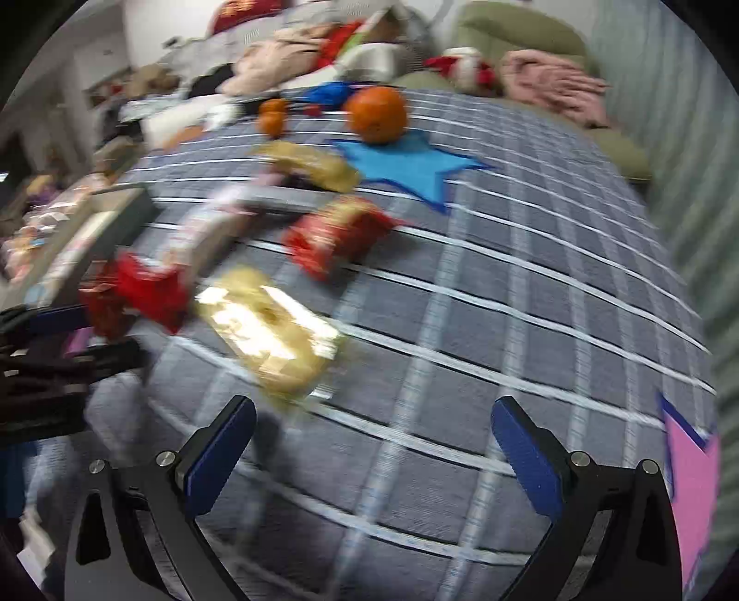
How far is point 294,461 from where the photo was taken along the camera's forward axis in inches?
3.93

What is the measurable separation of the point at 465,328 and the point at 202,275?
157 mm

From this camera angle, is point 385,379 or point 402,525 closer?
point 402,525

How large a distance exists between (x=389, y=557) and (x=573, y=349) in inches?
5.14

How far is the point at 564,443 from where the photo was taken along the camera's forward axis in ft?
0.319

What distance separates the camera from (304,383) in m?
0.108

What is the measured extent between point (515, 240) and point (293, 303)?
0.466 feet

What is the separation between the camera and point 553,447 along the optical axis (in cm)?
6.8

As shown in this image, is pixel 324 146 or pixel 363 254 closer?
pixel 363 254

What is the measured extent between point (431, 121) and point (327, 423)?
1.161ft

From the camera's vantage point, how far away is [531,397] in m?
0.110

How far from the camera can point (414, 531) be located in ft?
0.274

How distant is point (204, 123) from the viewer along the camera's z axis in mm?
376

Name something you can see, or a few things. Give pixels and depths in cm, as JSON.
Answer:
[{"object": "yellow packet", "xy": [269, 338], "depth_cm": 11.4}]

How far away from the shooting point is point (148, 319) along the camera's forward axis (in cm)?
13.9

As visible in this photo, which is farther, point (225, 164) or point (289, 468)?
point (225, 164)

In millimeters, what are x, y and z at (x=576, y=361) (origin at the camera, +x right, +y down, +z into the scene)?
(105, 24, 118)

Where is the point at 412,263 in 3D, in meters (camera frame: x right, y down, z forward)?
(0.022, -0.029, 0.154)
